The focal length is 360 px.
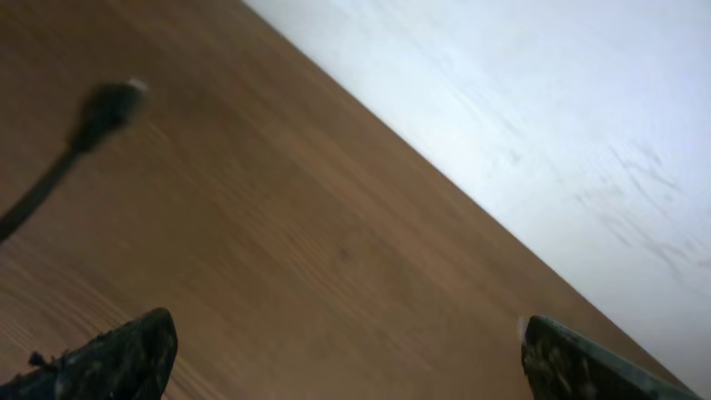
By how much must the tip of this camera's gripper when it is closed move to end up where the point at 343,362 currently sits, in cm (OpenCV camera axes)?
(-0.8, 13.1, 26.9)

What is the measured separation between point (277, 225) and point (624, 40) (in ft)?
1.220

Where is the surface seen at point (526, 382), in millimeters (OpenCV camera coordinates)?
(211, 223, 435)

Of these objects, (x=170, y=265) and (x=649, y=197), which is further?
(x=649, y=197)

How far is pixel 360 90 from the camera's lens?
51.0cm

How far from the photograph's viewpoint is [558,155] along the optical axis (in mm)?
413

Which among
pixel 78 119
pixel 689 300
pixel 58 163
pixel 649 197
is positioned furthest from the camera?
pixel 689 300

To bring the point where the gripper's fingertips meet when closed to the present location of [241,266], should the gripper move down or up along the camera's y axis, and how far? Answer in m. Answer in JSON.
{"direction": "down", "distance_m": 0.033}

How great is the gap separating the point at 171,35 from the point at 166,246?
0.898 feet

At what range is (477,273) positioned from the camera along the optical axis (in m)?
0.475

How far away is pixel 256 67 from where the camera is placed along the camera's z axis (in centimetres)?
47.7

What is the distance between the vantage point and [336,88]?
51.5cm

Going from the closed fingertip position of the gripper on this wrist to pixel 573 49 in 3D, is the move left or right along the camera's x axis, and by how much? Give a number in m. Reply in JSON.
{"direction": "right", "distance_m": 0.209}

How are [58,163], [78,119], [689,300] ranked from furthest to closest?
[689,300] → [78,119] → [58,163]

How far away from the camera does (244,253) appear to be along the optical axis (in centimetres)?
37.1

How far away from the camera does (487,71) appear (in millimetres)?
395

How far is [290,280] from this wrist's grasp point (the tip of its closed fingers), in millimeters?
295

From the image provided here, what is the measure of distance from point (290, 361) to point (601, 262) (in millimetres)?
419

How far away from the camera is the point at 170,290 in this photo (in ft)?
1.088

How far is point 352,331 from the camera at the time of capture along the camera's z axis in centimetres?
38.1

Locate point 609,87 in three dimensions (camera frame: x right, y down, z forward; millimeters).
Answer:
(246, -107, 341)

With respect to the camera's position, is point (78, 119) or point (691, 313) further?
point (691, 313)

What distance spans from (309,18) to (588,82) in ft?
1.115

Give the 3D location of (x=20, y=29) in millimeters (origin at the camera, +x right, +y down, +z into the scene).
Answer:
(-350, -179, 378)

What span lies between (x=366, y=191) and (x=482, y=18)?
0.230m

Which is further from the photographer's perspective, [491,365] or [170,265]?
[491,365]

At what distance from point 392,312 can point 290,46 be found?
0.389m
